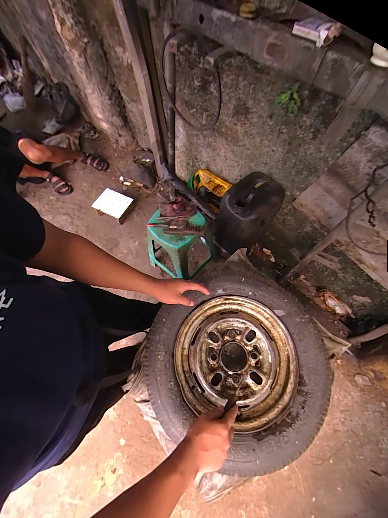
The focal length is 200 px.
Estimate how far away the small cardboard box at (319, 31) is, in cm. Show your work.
Endpoints: (293, 26), (339, 35)
True size ≈ 10.7 cm
Size in pixels = sqrt((339 - 293)^2 + (35 - 26)^2) = 47 px
Distance from the camera = focal length * true size / size in pixels = 200 * 10.7 / 47 = 45.5 cm
